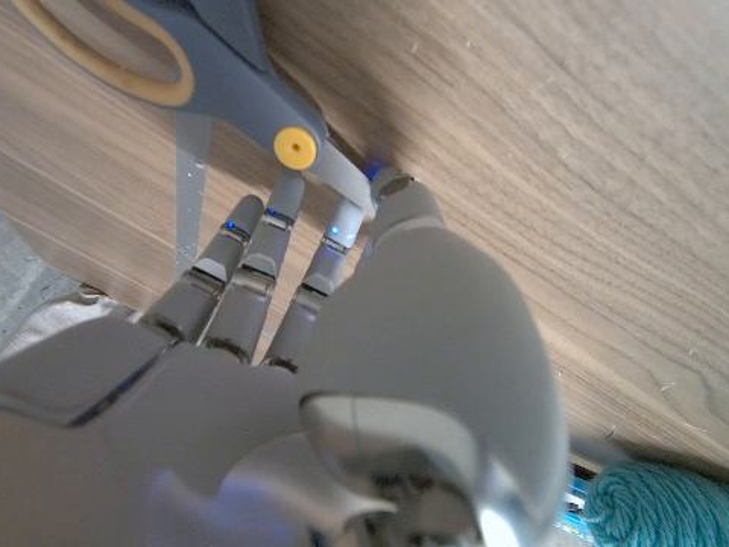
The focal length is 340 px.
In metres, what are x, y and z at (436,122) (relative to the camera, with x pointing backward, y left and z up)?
(-0.107, -0.021, 0.042)

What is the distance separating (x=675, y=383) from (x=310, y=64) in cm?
21.0

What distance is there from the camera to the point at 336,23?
0.093 meters

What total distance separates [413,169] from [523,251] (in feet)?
0.174

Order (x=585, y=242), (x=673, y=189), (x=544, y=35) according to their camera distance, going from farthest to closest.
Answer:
(x=585, y=242) → (x=673, y=189) → (x=544, y=35)

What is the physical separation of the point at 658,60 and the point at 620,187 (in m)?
0.034

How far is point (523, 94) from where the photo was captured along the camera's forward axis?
9.6cm

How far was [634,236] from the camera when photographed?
12.1 centimetres

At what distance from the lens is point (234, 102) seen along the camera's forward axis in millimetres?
106

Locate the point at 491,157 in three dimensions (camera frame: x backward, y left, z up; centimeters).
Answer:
(-11.2, -3.9, 3.3)

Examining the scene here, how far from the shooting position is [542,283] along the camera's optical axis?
14.8 cm

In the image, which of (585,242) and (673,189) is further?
(585,242)

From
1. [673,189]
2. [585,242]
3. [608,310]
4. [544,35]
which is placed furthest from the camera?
[608,310]

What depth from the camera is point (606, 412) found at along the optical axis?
8.51 inches

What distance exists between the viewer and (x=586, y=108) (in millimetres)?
95

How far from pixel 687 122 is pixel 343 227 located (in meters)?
0.098

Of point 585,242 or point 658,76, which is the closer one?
point 658,76

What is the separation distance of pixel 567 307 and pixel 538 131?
8.3 cm

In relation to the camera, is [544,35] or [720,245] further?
[720,245]

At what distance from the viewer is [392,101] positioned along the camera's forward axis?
0.105 metres

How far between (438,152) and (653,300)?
9.9 cm

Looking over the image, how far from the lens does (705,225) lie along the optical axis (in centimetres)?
11.2

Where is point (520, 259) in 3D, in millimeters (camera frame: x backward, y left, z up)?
(-141, -60, 5)
